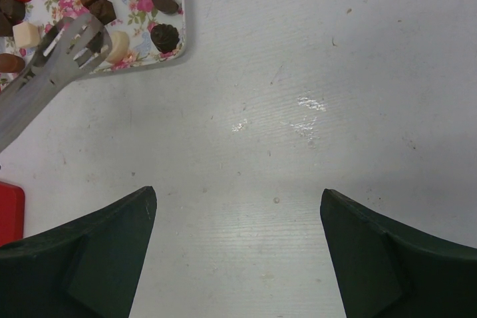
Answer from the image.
Q1. Suppose the flowered tray at pixel (138, 16) moved straight down the image without any sideways drift. Would it end up in the left half of the frame?
A1. yes

Q2. For the flowered tray at pixel (138, 16) to come late in a sideways sweep across the picture, which side should the sweep start on, left or right?
A2. right

